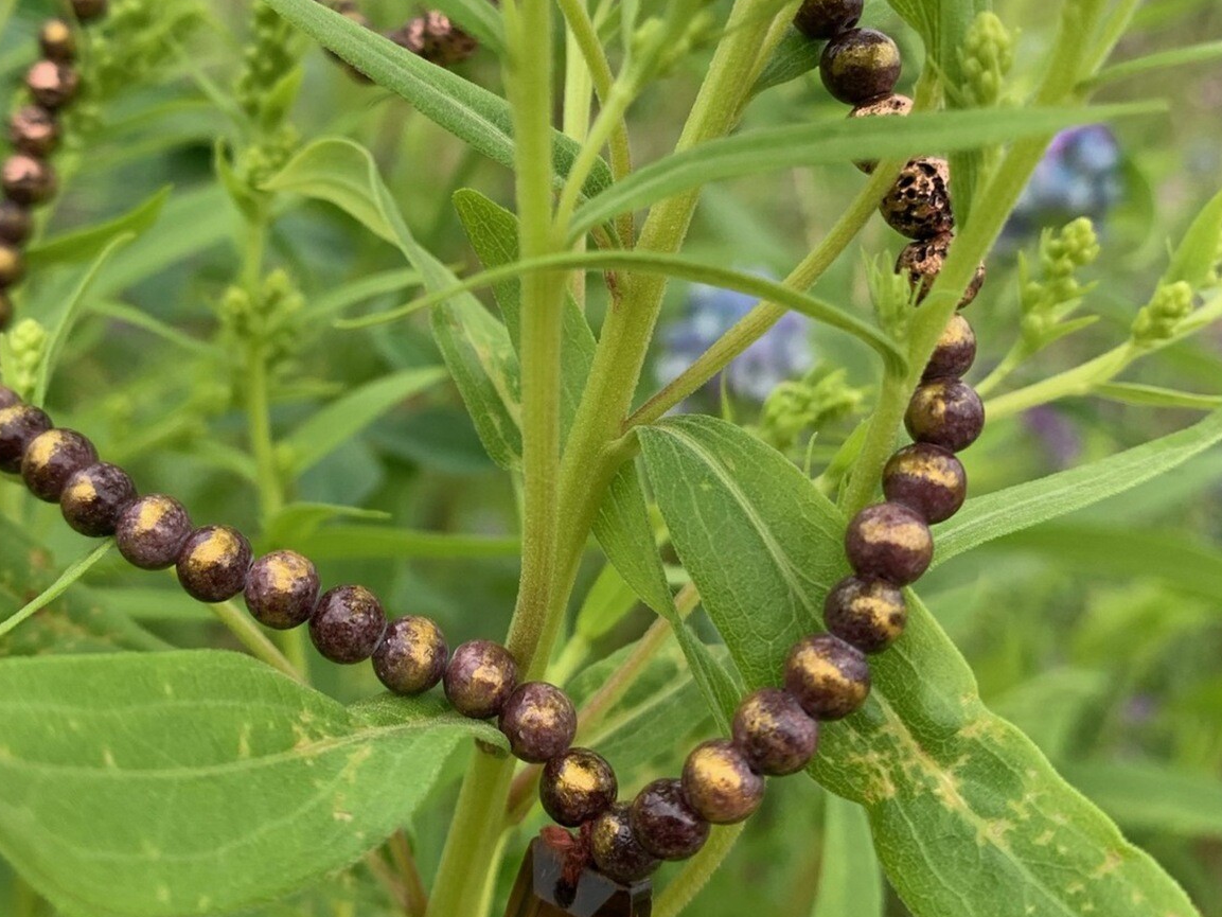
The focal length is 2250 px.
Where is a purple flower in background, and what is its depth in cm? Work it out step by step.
Position in the image: (749, 362)
Edges: (667, 329), (810, 360)
Apparent span = √((810 - 667)² + (360 - 329)²) = 146 px
Real span ≈ 3.2 cm
Depth = focal length × real span / apparent span = 2250 × 3.2 / 146 = 49.3 cm
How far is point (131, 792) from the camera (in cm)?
20.8
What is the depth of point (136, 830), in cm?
20.6
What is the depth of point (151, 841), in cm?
20.6
